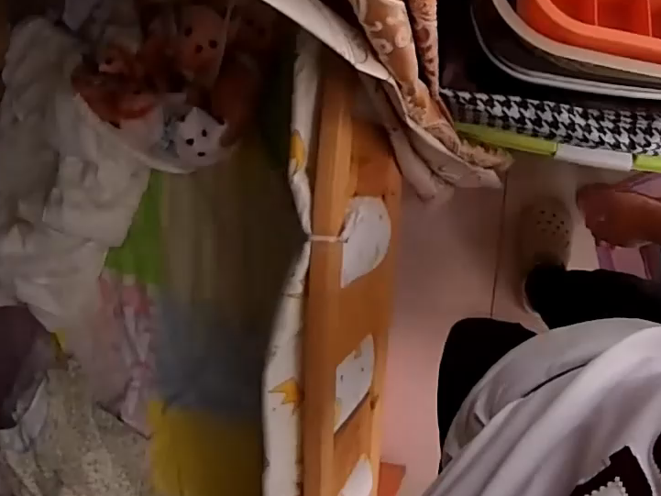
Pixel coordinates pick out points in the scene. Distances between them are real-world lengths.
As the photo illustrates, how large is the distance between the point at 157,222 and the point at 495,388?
0.608 meters

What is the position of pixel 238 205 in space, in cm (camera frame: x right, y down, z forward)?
(-13.7, -6.1, 83.7)

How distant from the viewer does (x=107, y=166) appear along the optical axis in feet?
2.675

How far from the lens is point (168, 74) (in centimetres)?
80.1

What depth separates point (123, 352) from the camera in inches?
36.05

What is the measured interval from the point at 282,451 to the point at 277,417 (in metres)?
0.042

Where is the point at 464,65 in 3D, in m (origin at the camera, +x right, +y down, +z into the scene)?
(0.169, -0.232, 0.678)

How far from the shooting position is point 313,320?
1.953 feet

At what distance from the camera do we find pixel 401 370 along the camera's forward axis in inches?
45.90

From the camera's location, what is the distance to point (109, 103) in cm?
76.4

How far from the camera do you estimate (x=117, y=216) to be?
867 mm

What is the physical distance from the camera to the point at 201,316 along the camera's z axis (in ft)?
2.839

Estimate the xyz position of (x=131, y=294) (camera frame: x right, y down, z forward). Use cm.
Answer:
(-33.3, 8.6, 90.4)

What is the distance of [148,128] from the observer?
0.752 metres
